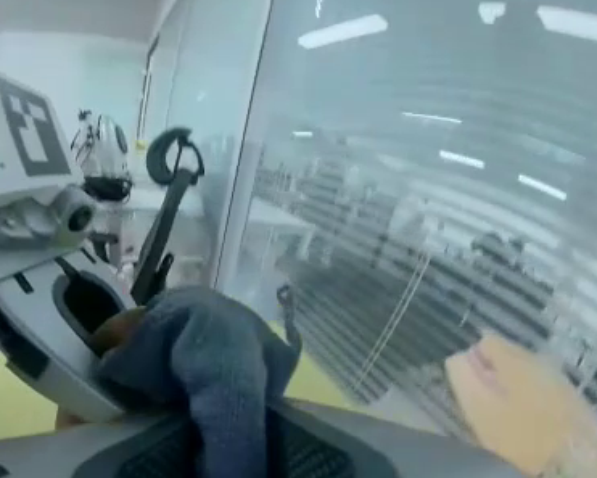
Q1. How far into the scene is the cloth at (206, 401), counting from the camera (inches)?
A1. 3.1 in, roughly.

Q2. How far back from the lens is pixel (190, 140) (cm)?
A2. I'd say 69.3 cm.

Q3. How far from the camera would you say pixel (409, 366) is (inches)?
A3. Looks like 13.4 in.

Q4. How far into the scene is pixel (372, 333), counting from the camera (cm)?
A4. I'd say 39.7 cm.

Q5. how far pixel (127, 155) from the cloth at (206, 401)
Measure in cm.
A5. Roughly 176.4 cm in a straight line.

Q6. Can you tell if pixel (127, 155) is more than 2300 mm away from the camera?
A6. No

